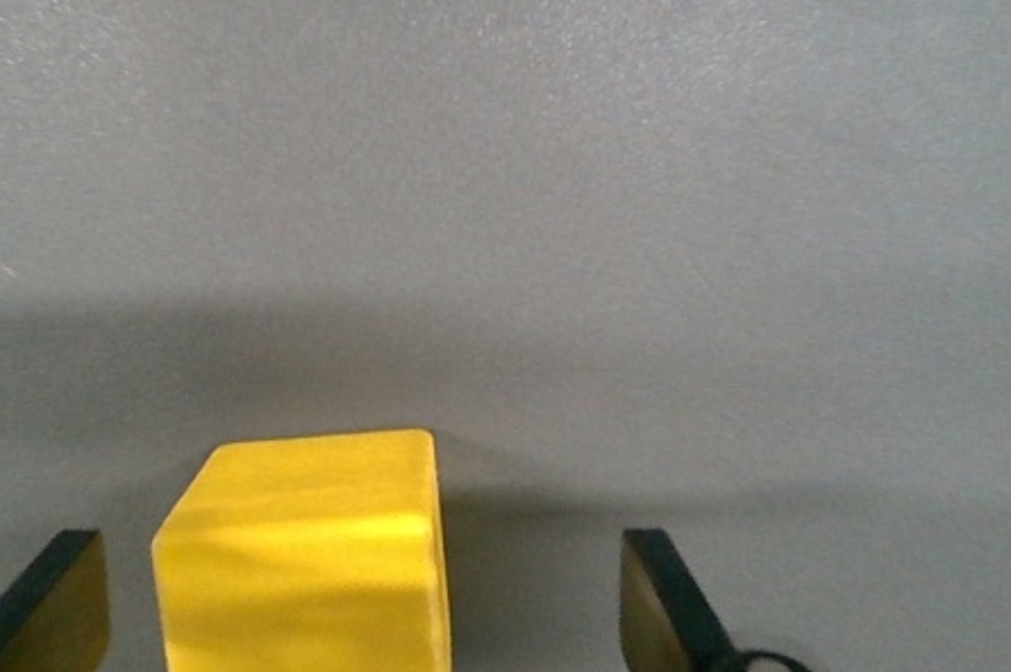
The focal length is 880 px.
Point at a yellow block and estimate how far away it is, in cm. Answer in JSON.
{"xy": [312, 607], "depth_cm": 14.6}
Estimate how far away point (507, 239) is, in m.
0.195
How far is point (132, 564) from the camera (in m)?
0.203
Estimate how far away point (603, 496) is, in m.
0.201
